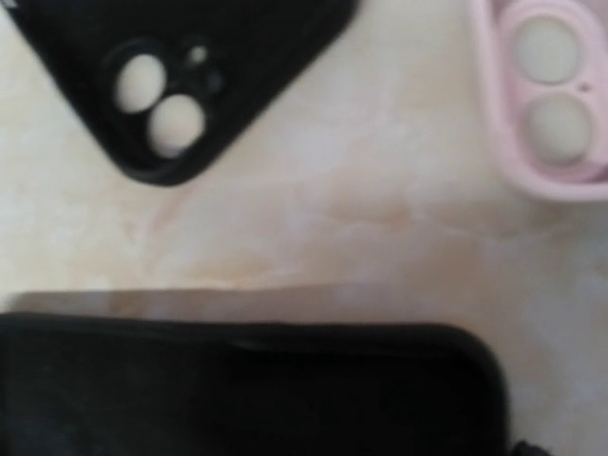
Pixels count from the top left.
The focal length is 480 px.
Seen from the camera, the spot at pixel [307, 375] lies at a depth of 10.8 centimeters.
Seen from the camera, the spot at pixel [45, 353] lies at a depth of 12.9 centimeters.
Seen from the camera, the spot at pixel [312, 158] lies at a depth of 11.1 centimeters.
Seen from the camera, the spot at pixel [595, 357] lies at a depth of 9.0 centimeters.
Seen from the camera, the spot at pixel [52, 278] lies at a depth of 13.4 centimeters.
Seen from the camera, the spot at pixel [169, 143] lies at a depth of 12.2 centimeters.
